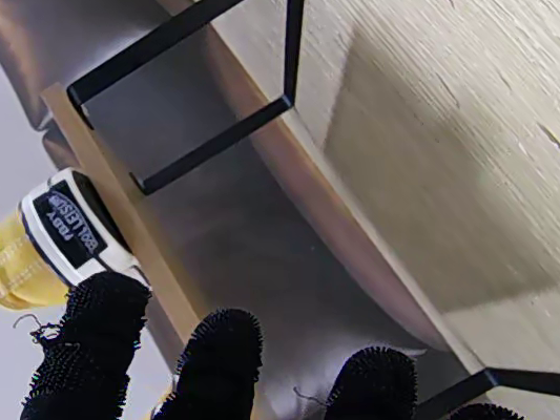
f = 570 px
- Depth of the spot at pixel 257,167 from the viewer? A rough figure will do.
- approximately 58 centimeters
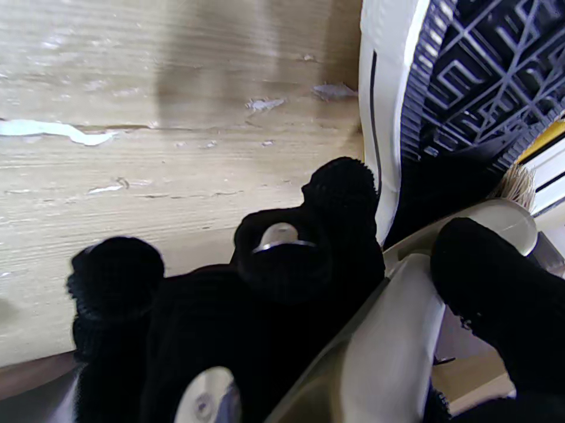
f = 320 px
- Depth of the spot at pixel 289,272 from the viewer? A rough figure will do.
- approximately 6 centimeters
